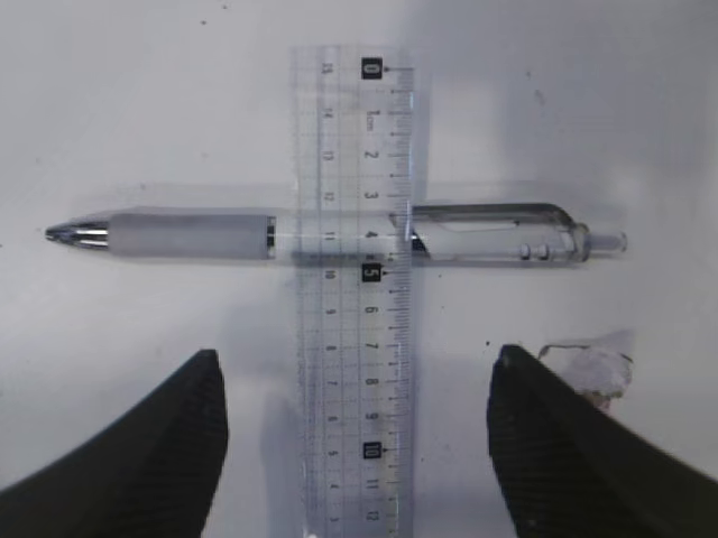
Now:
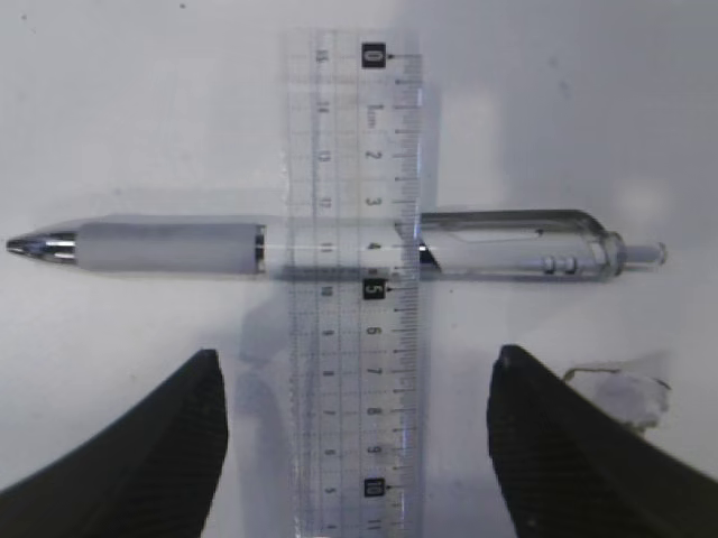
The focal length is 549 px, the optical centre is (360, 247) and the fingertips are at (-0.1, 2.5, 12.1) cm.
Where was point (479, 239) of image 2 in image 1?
[464, 229]
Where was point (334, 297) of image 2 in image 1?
[336, 279]
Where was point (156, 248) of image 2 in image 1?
[179, 236]
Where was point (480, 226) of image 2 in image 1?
[465, 218]
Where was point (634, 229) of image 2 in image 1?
[599, 220]
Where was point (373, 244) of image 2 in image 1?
[370, 233]
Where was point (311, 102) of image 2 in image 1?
[317, 108]
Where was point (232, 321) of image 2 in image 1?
[245, 301]
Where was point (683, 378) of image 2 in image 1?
[644, 353]
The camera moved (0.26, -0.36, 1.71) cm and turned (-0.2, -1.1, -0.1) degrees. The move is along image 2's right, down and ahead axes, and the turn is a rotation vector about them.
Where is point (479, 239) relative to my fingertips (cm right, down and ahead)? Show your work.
In image 1: (464, 229)
Lens distortion: small
Corrected for the turn = (464, 229) rotated by (0.2, 1.1, 0.1) degrees = (475, 227)
Disparity in y = 227 - 239 = -12 px
Pixels from centre = 227 - 247 = -20 px
Depth = (focal length × move down - pixels from centre × move ahead) / disparity = (549 × (-0.36) - (-20) × 1.71) / (-12) = (-197.64 - (-34.2)) / (-12) = -163.44 / (-12) = 13.6 cm
Right of the camera = (x - centre x) × depth / focal length = (479 - 360) × 13.6 / 549 = 2.9 cm
Down from the camera = (y - centre y) × depth / focal length = (239 - 247) × 13.6 / 549 = -0.2 cm
From the fingertips = (right, down, depth) - fingertips = (2.9, -0.2, 13.6) - (-0.1, 2.5, 12.1) = (3.0, -2.7, 1.5) cm
Between the fingers? no
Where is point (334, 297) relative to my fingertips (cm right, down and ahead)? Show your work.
In image 1: (336, 279)
Lens distortion: small
Corrected for the turn = (336, 279) rotated by (0.2, 1.1, 0.1) degrees = (347, 277)
Disparity in y = 277 - 297 = -20 px
Pixels from centre = 277 - 247 = 30 px
Depth = (focal length × move down - pixels from centre × move ahead) / disparity = (549 × (-0.36) - 30 × 1.71) / (-20) = (-197.64 - 51.3) / (-20) = -248.94 / (-20) = 12.4 cm
Right of the camera = (x - centre x) × depth / focal length = (334 - 360) × 12.4 / 549 = -0.6 cm
Down from the camera = (y - centre y) × depth / focal length = (297 - 247) × 12.4 / 549 = 1.1 cm
From the fingertips = (right, down, depth) - fingertips = (-0.6, 1.1, 12.4) - (-0.1, 2.5, 12.1) = (-0.5, -1.4, 0.3) cm
Between the fingers? maybe
